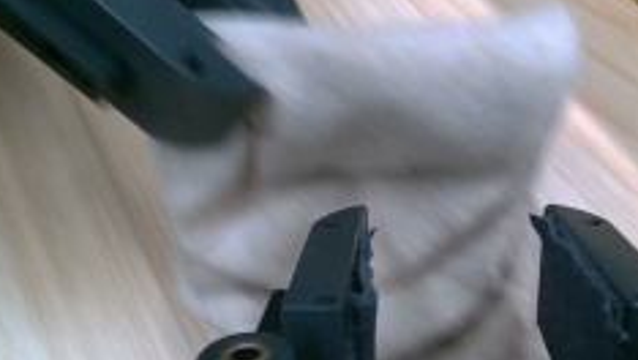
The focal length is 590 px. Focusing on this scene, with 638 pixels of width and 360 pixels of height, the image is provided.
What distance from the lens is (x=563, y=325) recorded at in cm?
8.2

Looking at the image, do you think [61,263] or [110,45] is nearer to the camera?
[110,45]

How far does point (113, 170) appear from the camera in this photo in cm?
15.9

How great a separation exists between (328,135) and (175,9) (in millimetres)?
31

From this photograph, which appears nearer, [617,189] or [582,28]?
[617,189]

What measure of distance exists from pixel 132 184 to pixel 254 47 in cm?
7.2

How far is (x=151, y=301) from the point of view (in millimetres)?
140

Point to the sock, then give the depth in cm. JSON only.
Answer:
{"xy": [415, 102], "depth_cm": 10.0}

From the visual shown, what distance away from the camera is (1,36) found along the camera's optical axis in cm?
18.7

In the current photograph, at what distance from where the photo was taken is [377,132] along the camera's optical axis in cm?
10.4

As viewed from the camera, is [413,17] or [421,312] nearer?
[421,312]

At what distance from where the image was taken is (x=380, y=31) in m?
0.099

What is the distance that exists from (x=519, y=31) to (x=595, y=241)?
34 mm

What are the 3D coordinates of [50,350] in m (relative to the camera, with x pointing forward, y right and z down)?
(0.136, -0.058, 0.037)

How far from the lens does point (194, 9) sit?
10.9 cm

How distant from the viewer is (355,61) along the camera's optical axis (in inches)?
3.84

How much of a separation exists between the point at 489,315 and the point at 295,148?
4.8 centimetres

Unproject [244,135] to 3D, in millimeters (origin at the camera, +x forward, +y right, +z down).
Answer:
(104, -12, -8)
